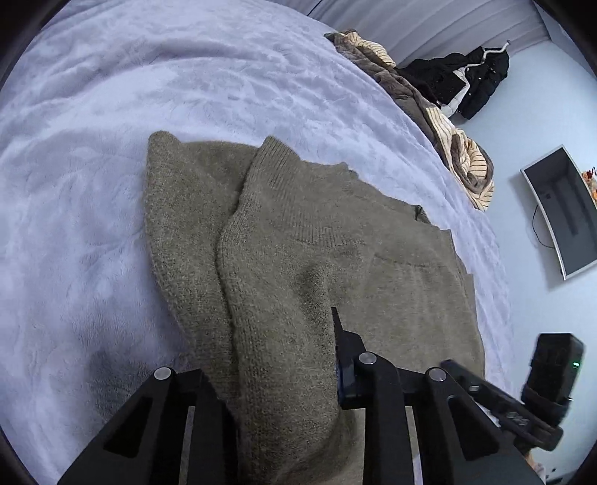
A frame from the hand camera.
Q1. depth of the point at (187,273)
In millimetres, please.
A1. The distance between the lens and the point at (187,273) is 88 mm.

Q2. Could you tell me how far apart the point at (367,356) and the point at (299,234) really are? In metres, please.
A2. The point at (299,234) lies at a distance from the point at (367,356) of about 0.097 m.

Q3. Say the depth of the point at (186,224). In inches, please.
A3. Measured from the camera, the point at (186,224) is 4.1 in away.

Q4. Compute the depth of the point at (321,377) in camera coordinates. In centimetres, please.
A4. From where the picture was taken, the point at (321,377) is about 7.2 cm away.

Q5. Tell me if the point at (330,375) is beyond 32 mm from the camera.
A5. Yes.

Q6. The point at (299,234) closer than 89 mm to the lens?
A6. No.

